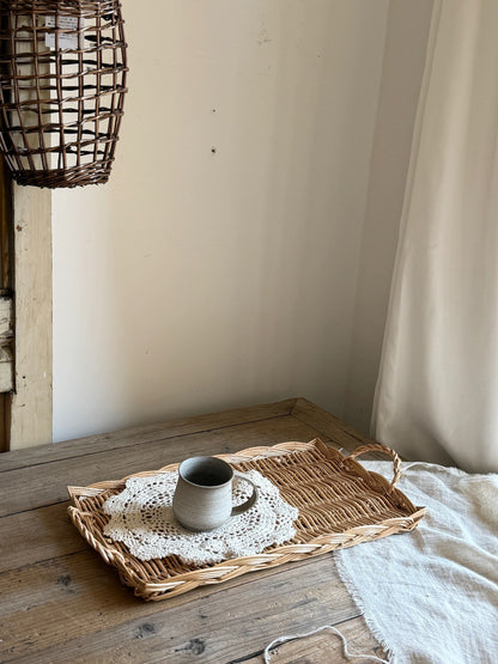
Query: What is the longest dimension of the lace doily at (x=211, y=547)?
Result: Around 0.24 meters.
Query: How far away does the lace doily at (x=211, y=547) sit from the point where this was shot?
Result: Around 1.41 meters.
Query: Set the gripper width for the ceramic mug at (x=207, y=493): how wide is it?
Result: Around 0.10 meters.
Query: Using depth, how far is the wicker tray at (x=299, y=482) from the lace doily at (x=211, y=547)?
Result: Around 0.24 meters.
